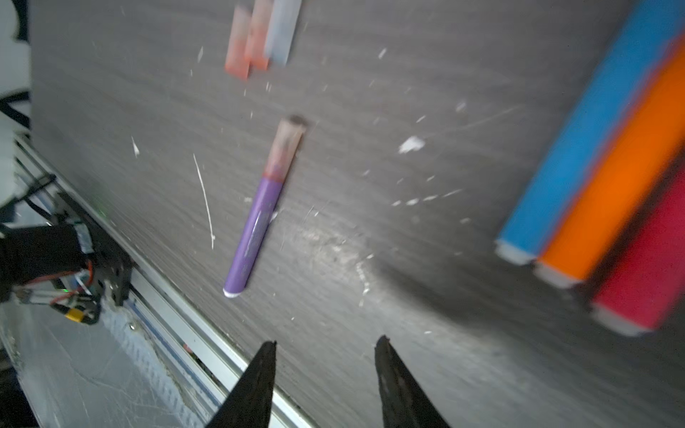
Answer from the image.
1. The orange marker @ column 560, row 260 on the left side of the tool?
No.
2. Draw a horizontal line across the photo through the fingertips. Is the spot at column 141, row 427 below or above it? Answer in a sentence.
The spot at column 141, row 427 appears below the fingertips in the photo.
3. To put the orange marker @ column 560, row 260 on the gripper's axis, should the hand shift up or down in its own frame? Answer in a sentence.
For pointing at the orange marker @ column 560, row 260, the required vertical shift in gripper coordinates is up.
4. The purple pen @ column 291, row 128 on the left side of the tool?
Yes.
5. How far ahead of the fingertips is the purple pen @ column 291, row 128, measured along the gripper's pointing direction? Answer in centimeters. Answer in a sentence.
Measured along the approach axis, the fingertips are short of the purple pen @ column 291, row 128 by 9.4 centimeters.
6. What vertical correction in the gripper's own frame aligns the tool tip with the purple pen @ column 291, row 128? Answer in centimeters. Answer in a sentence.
The gripper's vertical error to the purple pen @ column 291, row 128, expressed in its own frame, is 6.6 centimeters up.
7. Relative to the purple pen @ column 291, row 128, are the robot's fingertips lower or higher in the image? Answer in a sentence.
In the image, the robot's fingertips appear lower than the purple pen @ column 291, row 128.
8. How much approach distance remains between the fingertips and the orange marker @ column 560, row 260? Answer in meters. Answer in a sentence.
The along-axis distance from the fingertips to the orange marker @ column 560, row 260 works out to 0.015 meters.
